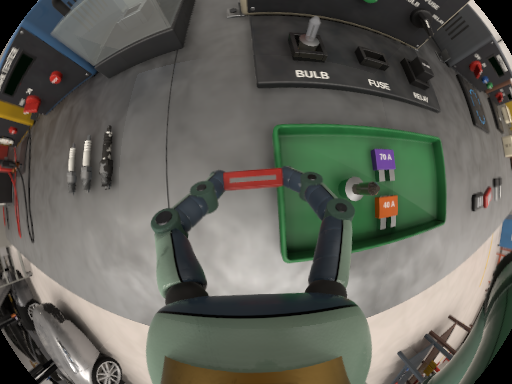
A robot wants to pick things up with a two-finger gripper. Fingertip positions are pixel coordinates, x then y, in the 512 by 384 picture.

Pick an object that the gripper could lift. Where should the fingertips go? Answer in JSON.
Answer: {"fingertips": [[97, 185], [125, 178]]}

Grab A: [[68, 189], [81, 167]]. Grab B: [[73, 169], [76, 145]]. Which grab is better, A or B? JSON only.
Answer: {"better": "A", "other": "too_narrow"}

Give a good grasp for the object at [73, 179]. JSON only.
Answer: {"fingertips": [[68, 156], [82, 168]]}

